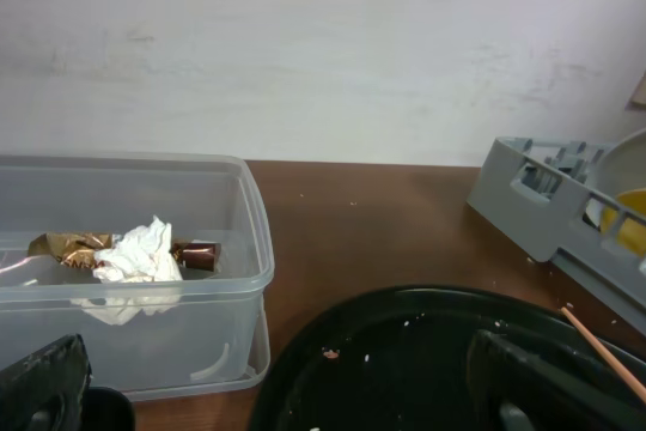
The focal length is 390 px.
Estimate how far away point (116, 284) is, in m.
0.201
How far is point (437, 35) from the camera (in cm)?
59.4
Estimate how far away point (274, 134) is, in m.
0.625
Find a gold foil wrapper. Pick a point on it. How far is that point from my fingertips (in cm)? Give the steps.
Where the fingertips would meet: pixel (276, 354), depth ≈ 9.5 cm
Gold foil wrapper: pixel (71, 247), depth ≈ 34.0 cm
Ahead = object depth − fingertip depth = 34.0 − 9.5 = 24.5 cm
Right of the fingertips ≈ -18.3 cm
Down from the fingertips ≈ -0.7 cm
Total distance = √(ahead² + right² + down²) = √(24.5² + (-18.3)² + (-0.7)²) = 30.6 cm
